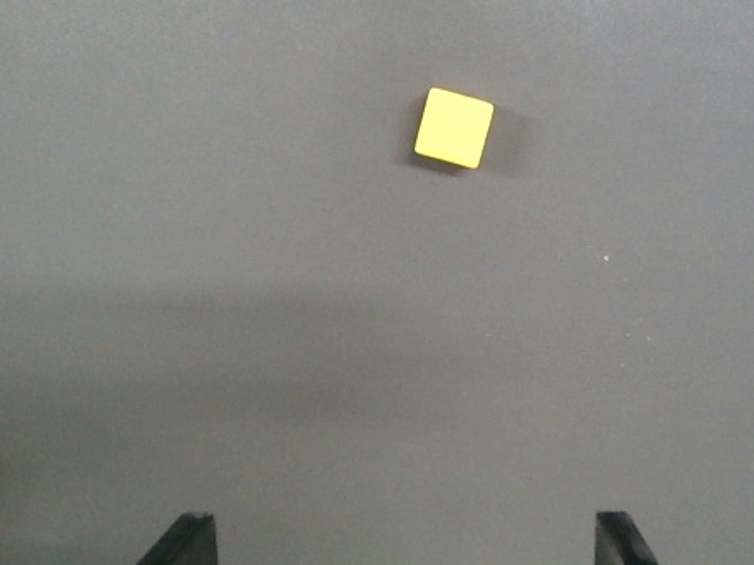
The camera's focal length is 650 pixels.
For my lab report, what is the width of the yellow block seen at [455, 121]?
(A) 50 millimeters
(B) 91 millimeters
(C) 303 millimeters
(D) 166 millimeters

A

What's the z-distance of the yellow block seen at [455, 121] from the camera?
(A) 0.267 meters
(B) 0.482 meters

B

